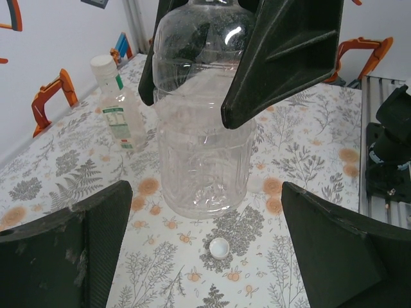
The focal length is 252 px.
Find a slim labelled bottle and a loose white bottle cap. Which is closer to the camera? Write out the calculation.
Slim labelled bottle: at (118, 109), depth ~ 47.2 cm
Loose white bottle cap: at (218, 247), depth ~ 39.9 cm
Depths: 39.9 < 47.2
Closer: loose white bottle cap
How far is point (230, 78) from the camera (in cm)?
12.1
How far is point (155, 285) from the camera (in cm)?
36.9
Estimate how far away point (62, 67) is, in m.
0.666
